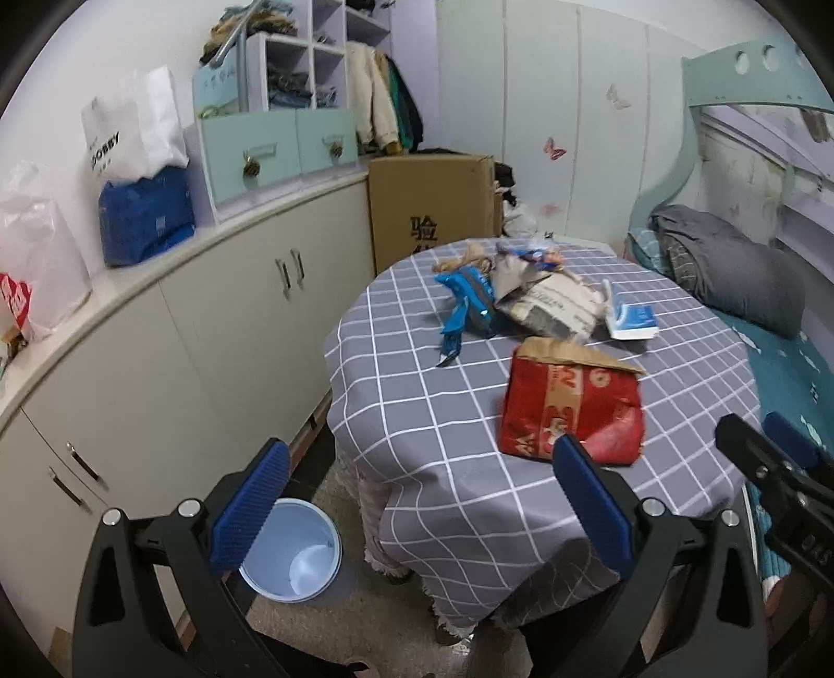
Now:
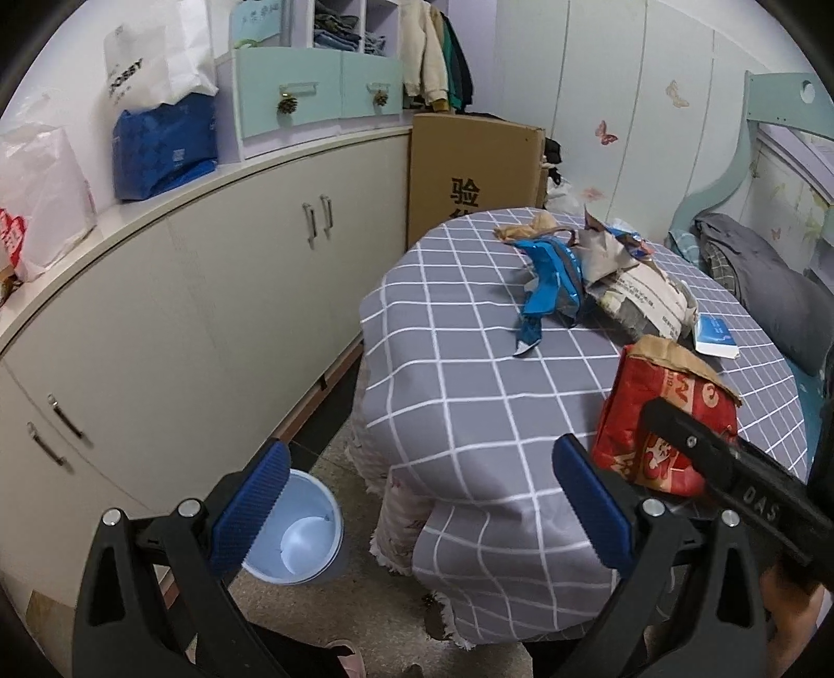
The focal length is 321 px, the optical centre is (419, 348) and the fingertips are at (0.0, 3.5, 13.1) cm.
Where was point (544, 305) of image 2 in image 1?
[457, 324]
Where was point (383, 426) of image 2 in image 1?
[342, 429]
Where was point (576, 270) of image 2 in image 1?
[487, 291]
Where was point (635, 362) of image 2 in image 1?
[521, 362]
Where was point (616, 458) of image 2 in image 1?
[519, 439]
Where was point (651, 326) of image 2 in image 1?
[561, 325]
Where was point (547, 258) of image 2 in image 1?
[458, 287]
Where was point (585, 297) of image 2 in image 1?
[495, 312]
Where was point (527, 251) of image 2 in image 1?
[443, 283]
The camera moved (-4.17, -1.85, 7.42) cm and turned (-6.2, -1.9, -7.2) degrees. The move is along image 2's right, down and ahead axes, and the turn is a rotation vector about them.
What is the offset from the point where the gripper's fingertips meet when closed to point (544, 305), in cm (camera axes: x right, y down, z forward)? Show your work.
Match in image 1: (457, 324)
Lens distortion: too large to triangulate
Estimated depth ≈ 22.4 cm
Right of the camera ≈ 9.3 cm
Down from the camera ≈ -3.2 cm
From the fingertips = (right, down, depth) - fingertips = (9.3, -3.2, 22.4) - (0.0, 3.5, 13.1) = (9.3, -6.7, 9.3) cm
Between the fingers? no
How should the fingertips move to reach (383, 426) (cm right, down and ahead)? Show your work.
Match in image 1: (342, 429)
Lens distortion: small
Corrected for the turn = (342, 429) rotated by (6.2, 1.9, 7.2) degrees = (347, 383)
Disparity in y = 383 - 426 = -43 px
Pixels from centre = 383 - 348 = 35 px
Depth = (focal length · move down - pixels from centre · move ahead) / disparity = (321 · (-1.85) - 35 · 7.42) / (-43) = (-593.85 - 259.7) / (-43) = -853.55 / (-43) = 19.8 cm
Right of the camera = (x - centre x) · depth / focal length = (383 - 419) · 19.8 / 321 = -2.2 cm
Down from the camera = (y - centre y) · depth / focal length = (426 - 348) · 19.8 / 321 = 4.8 cm
From the fingertips = (right, down, depth) - fingertips = (-2.2, 4.8, 19.8) - (0.0, 3.5, 13.1) = (-2.2, 1.3, 6.7) cm
Between the fingers? no
